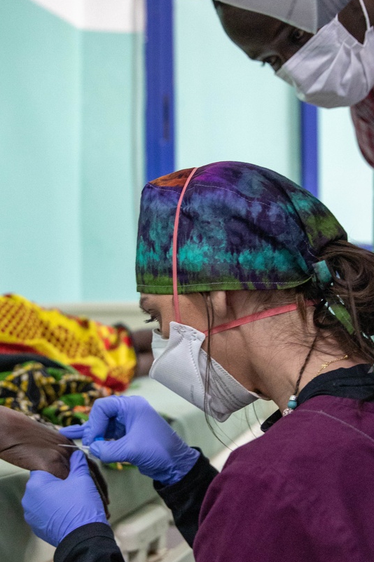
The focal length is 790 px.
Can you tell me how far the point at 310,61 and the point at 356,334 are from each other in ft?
1.48

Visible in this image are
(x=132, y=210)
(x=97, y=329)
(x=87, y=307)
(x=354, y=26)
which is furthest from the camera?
(x=132, y=210)

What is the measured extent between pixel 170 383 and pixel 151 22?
3.22 meters

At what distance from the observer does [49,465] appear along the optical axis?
3.73 ft

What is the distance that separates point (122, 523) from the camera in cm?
150

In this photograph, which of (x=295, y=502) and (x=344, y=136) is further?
(x=344, y=136)

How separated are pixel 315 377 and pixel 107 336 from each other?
1589mm

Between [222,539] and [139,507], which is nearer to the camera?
[222,539]

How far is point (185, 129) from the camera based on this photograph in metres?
4.00

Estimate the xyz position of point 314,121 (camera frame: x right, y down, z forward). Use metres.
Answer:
(0.62, -0.77, 3.91)

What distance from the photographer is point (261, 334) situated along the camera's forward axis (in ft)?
3.14

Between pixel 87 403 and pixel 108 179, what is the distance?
2366mm

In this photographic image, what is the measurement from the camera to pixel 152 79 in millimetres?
3951

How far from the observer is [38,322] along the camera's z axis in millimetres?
2057

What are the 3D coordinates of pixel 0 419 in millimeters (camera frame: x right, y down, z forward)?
(-283, 210, 1204)

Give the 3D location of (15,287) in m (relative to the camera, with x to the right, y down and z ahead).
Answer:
(-0.73, 0.03, 3.43)

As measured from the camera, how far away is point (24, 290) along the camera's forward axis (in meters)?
3.50

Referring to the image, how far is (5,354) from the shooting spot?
1.73 m

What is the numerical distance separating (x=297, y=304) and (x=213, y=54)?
3.26 m

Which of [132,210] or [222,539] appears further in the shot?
[132,210]

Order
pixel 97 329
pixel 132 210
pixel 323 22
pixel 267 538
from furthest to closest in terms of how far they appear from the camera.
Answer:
pixel 132 210
pixel 97 329
pixel 323 22
pixel 267 538

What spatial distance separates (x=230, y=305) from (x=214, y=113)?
10.4ft

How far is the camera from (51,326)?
2.10 meters
